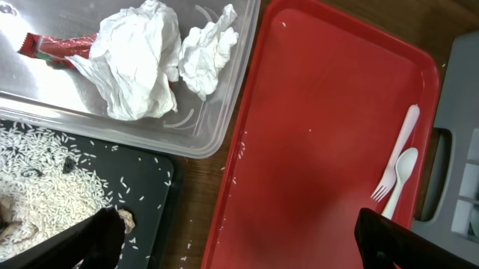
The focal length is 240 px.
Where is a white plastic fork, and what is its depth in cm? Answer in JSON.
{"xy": [388, 179], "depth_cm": 35.1}
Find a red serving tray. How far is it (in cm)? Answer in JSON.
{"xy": [340, 77], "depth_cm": 33.8}
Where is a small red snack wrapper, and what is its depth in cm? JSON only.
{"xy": [46, 48], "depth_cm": 22.4}
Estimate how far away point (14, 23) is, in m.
0.235
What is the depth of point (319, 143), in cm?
33.1
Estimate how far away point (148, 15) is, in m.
0.227
